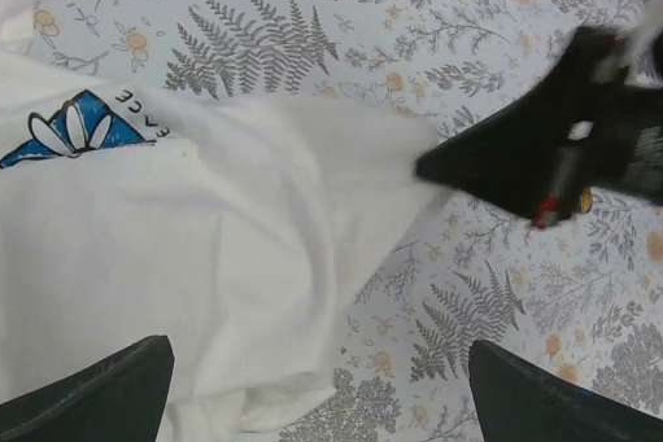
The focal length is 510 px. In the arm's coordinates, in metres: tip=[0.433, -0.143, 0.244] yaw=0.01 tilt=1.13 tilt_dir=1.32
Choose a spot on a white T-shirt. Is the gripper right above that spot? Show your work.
White T-shirt: at (97, 215)
Where the gripper would land: (189, 364)
Offset right in the image ≈ -0.053 m
Offset up in the image ≈ 0.077 m
Image right, in the arm's axes = (cos(yaw), sin(yaw)) = (cos(0.01), sin(0.01)) = (1.000, 0.010)
Image up, in the arm's axes = (-sin(yaw), cos(yaw)) = (-0.010, 1.000)
Move = offset right · image right + offset up · image up = -0.053 · (1.000, 0.010) + 0.077 · (-0.010, 1.000) = (-0.054, 0.076) m
Goal = tip + move = (0.433, -0.143) + (-0.054, 0.076) = (0.379, -0.067) m
Length of the move = √((-0.054)² + 0.076²) = 0.093 m
Lined up (within 0.02 m)? 0.093 ≥ 0.02, so no
